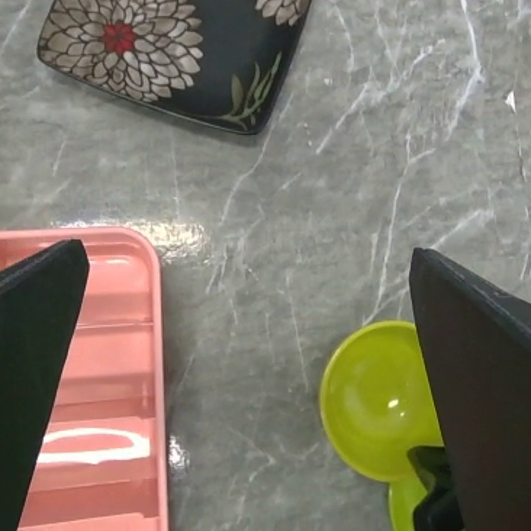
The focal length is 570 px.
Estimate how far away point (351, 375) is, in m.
0.435
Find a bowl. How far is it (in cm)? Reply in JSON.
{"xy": [376, 396], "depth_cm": 44.5}
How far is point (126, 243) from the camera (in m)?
0.390
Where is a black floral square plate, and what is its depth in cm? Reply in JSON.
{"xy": [179, 12], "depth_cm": 48.5}
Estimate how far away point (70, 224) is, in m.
0.449
